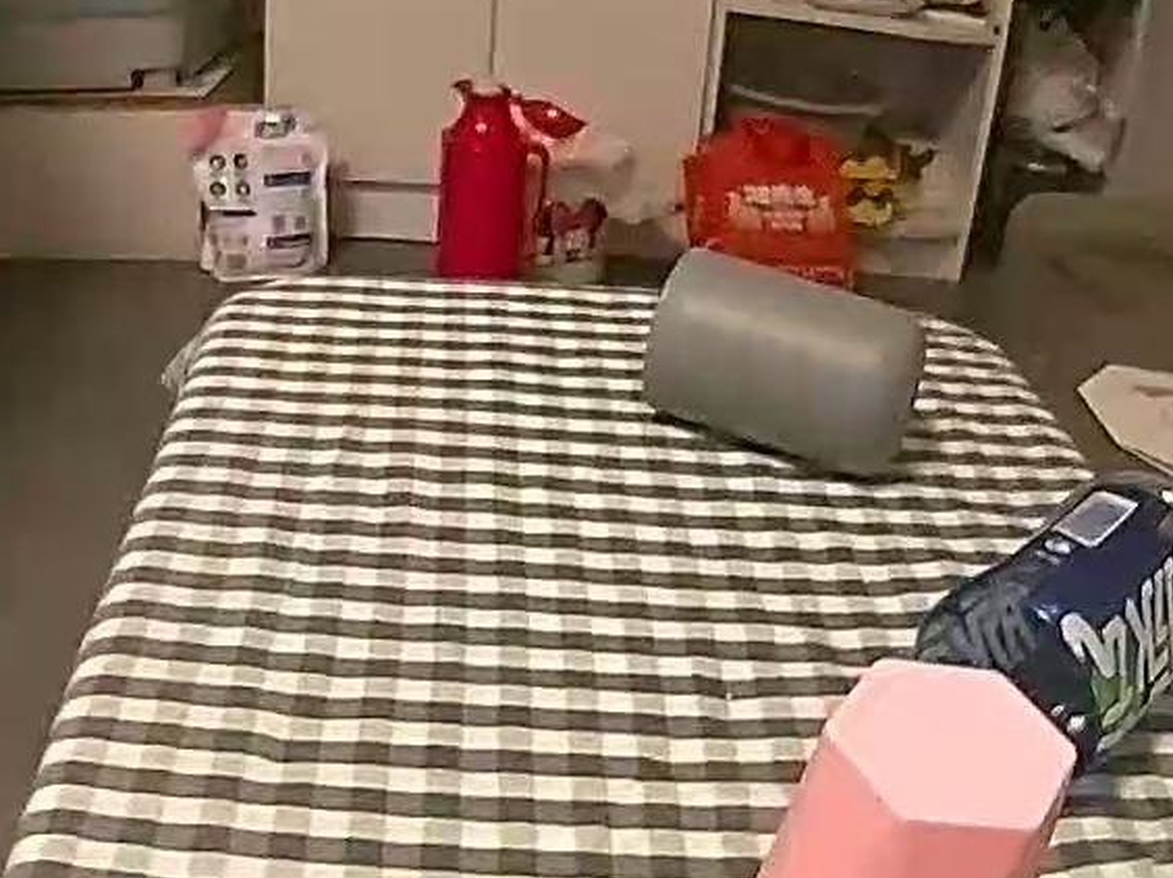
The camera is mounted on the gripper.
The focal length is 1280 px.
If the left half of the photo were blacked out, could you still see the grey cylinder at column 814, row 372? yes
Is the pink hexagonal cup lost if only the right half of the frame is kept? no
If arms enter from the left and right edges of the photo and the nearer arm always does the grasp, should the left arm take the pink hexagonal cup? no
